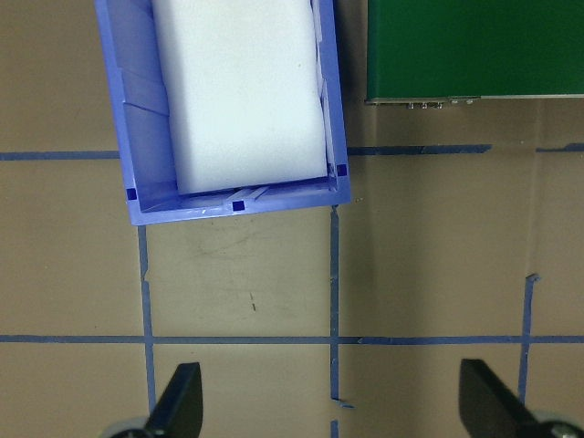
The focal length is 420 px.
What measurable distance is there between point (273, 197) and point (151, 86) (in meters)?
0.175

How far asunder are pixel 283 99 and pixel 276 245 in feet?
0.569

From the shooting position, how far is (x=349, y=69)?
486 millimetres

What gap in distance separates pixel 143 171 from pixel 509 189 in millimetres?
408

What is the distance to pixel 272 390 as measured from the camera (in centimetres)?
55.2

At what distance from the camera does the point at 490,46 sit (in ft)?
1.351

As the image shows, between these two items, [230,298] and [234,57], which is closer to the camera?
[234,57]

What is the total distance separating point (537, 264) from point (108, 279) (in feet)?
1.749

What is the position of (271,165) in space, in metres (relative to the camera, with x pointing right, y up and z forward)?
(-0.027, 0.060, 0.473)

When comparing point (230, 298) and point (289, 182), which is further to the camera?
point (230, 298)

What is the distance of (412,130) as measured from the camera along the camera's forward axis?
493 millimetres

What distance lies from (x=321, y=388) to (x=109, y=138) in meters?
0.413

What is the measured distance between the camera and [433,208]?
1.659 ft

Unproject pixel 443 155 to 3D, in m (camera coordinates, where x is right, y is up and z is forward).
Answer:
(0.173, 0.075, 0.496)

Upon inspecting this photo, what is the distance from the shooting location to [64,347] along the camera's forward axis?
559mm

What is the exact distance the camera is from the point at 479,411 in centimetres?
12.5

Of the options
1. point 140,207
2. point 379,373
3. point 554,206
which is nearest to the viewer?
point 140,207

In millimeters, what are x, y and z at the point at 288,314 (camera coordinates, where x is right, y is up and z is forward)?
(-9, -120, 535)

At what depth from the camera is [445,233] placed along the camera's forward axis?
1.672 ft

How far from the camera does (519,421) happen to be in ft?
0.348

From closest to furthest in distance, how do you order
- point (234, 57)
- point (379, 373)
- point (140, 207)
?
point (140, 207)
point (234, 57)
point (379, 373)

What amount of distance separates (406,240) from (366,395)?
21.0 cm
